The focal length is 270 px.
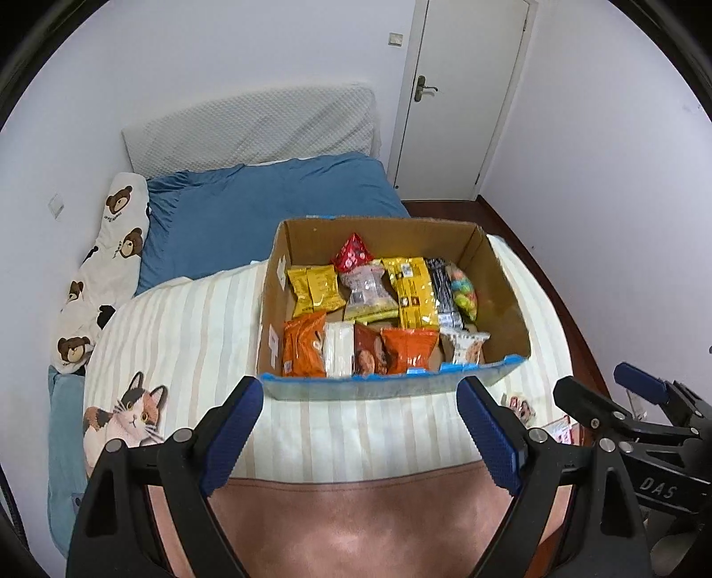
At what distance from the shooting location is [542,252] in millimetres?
1594

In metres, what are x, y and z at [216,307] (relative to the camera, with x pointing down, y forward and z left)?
(0.008, 0.395, 0.229)

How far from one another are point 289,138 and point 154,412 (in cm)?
146.1

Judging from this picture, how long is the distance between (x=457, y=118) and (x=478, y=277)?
1700mm

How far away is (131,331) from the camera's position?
0.350 m

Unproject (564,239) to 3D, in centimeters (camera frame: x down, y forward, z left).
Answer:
(-40.4, 137.5, -132.2)

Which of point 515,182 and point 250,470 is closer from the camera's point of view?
point 250,470

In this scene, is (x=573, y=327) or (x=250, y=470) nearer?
(x=250, y=470)

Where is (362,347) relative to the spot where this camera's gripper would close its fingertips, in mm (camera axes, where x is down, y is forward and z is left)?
(27, 233, -4)

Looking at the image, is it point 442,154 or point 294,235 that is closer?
point 294,235

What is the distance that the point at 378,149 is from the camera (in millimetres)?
1529

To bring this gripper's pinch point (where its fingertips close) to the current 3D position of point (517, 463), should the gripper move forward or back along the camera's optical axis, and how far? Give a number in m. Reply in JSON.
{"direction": "back", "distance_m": 0.067}

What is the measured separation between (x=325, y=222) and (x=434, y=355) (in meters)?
0.257

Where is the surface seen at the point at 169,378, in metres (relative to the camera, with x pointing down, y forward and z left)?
(0.113, 0.323, 0.280)

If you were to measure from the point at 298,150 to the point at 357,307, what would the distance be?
4.392 ft

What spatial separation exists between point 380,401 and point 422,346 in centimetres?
9.5

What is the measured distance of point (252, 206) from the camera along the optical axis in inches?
42.81

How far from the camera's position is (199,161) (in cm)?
119.6

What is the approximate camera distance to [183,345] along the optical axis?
0.356 metres

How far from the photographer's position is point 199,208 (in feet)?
3.443

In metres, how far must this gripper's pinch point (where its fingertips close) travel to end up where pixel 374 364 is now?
0.227

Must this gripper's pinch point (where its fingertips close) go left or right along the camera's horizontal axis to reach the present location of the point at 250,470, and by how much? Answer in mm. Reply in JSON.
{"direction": "left", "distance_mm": 142}

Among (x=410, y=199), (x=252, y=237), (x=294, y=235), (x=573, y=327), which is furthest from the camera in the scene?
(x=410, y=199)

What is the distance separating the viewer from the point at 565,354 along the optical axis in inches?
15.31

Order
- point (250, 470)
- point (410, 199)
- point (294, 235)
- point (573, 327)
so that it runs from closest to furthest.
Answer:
point (250, 470), point (294, 235), point (573, 327), point (410, 199)

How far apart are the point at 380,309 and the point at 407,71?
1596 mm

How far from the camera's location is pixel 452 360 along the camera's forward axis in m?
0.355
